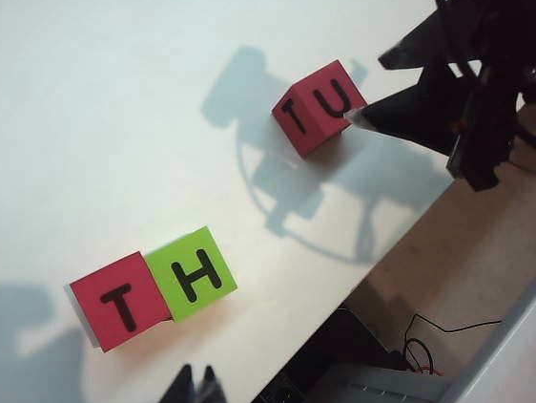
**Question:** Test: the red block at (310, 110) width greater than 10 centimeters? True or false?
**Answer:** False.

**Question:** If I'm looking through this camera, how far away is the red block at (310, 110)?
**Answer:** 35.0 centimeters.

